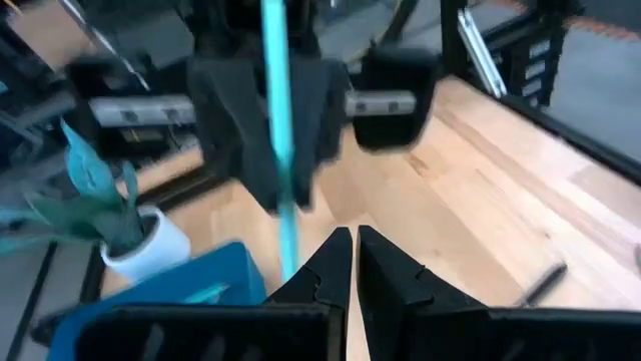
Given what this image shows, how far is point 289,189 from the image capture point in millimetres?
119

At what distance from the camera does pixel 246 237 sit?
1.641ft

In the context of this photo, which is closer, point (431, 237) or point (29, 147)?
point (431, 237)

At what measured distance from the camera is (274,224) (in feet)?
1.64

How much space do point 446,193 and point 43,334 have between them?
1.962ft

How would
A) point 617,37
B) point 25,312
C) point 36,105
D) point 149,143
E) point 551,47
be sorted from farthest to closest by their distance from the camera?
point 617,37, point 25,312, point 36,105, point 551,47, point 149,143

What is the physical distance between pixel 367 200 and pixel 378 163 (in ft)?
0.24

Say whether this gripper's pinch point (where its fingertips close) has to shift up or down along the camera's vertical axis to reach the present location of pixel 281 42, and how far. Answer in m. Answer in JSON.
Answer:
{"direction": "up", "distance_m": 0.067}

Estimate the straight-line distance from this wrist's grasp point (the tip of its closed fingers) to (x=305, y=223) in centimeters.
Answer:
37.9

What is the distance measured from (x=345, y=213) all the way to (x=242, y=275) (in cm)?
16.6

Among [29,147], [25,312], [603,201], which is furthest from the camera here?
[29,147]

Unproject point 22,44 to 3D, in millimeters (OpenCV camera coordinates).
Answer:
(-822, -380, 878)

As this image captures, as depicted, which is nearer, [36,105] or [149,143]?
[149,143]

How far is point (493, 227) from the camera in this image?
391mm

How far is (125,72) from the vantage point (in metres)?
0.15

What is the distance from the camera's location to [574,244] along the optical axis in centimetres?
34.9

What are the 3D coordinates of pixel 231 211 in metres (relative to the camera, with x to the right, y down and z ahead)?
(-0.156, 0.046, 0.551)

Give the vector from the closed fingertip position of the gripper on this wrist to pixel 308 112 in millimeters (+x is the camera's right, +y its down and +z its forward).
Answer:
(-16, -50, 33)

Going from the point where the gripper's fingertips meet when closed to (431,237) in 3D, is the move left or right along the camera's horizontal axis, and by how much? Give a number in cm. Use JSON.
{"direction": "right", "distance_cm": 12.5}

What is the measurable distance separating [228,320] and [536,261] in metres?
0.40

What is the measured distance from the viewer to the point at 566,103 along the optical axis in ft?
5.23

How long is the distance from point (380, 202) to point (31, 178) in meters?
3.13

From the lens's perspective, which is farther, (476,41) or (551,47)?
(551,47)

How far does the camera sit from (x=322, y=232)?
46.3cm

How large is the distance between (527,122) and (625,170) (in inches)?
5.52

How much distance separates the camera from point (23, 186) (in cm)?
247.9

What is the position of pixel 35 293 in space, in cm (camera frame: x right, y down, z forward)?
(-158.8, 60.3, 176.9)
